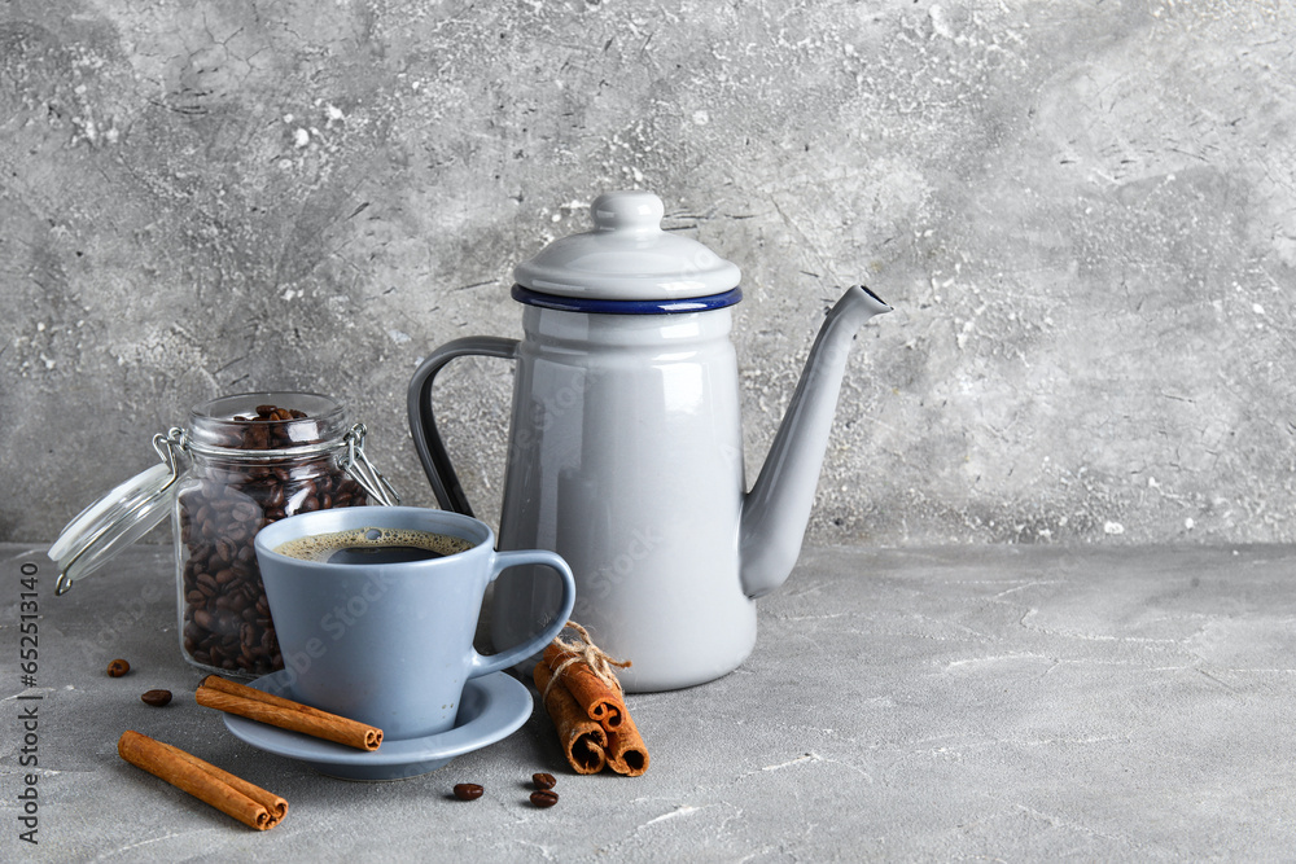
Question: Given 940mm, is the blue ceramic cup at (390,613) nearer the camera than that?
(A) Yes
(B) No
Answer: A

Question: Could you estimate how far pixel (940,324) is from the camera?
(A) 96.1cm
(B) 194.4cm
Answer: A

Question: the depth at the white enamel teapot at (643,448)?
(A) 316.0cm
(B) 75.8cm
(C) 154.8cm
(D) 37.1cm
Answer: B

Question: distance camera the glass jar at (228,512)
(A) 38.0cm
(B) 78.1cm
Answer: B

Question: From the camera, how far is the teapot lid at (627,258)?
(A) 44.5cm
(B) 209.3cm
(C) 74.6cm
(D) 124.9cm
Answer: C

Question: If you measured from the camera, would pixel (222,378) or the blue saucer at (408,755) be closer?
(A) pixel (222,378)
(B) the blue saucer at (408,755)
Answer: B

